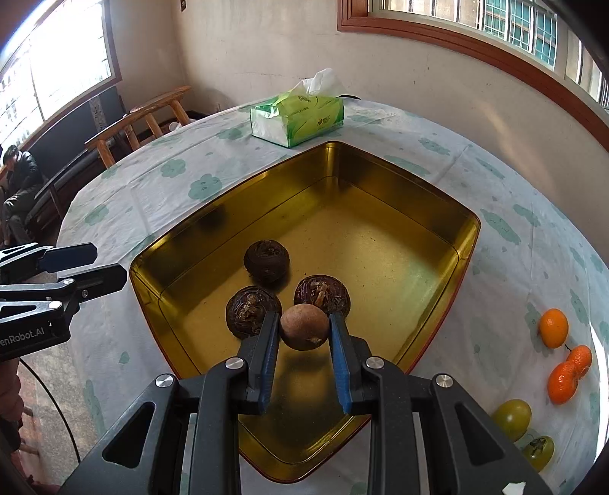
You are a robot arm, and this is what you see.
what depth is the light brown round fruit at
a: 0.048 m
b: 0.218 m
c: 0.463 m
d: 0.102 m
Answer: d: 0.102 m
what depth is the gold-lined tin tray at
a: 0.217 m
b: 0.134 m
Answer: a: 0.217 m
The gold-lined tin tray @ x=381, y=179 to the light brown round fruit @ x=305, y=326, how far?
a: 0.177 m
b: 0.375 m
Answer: a: 0.177 m
